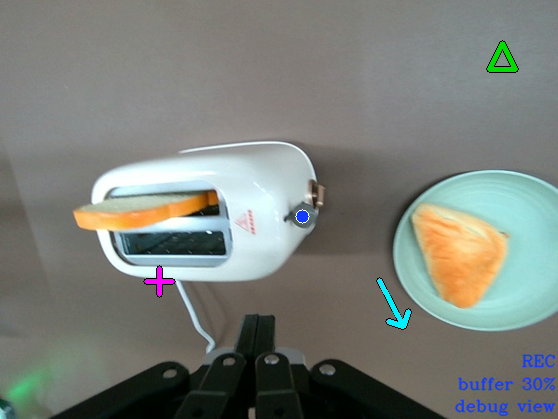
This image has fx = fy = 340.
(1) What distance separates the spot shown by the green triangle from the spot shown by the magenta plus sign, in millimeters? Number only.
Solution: 578
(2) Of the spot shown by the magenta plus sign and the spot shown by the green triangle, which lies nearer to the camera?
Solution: spot shown by the green triangle
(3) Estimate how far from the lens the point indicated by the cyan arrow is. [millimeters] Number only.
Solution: 464
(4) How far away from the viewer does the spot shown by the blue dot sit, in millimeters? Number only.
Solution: 320
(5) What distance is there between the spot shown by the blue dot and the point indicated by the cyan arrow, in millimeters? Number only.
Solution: 260
